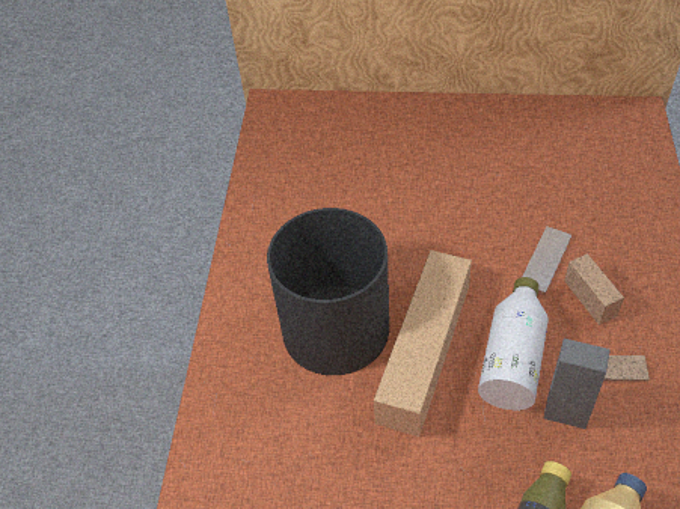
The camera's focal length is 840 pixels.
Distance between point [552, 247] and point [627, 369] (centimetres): 19.3
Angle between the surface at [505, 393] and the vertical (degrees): 0
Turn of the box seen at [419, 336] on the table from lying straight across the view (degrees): 70
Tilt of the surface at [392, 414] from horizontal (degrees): 90
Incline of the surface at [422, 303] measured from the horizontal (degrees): 0
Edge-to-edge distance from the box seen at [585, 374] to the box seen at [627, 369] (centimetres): 3.8
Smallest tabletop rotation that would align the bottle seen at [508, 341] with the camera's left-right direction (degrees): 74
